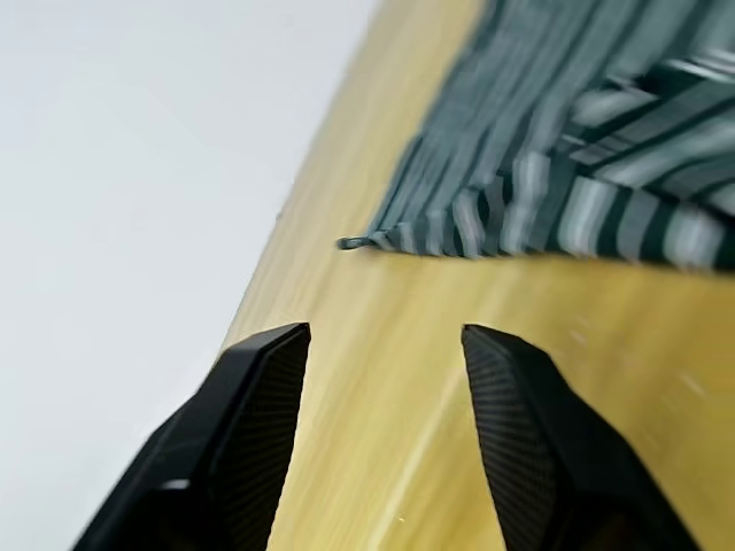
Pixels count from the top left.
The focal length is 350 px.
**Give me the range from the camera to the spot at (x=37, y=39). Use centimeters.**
Somewhere near 56.3 centimeters.

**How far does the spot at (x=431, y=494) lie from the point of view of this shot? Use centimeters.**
I'd estimate 17.7 centimeters.

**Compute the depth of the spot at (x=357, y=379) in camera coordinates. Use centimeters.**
The depth is 27.3 centimeters.

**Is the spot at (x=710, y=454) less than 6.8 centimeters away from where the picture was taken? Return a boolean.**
false

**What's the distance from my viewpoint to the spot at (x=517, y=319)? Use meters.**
The depth is 0.176 meters.

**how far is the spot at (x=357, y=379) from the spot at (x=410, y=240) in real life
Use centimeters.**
It comes to 11.8 centimeters.

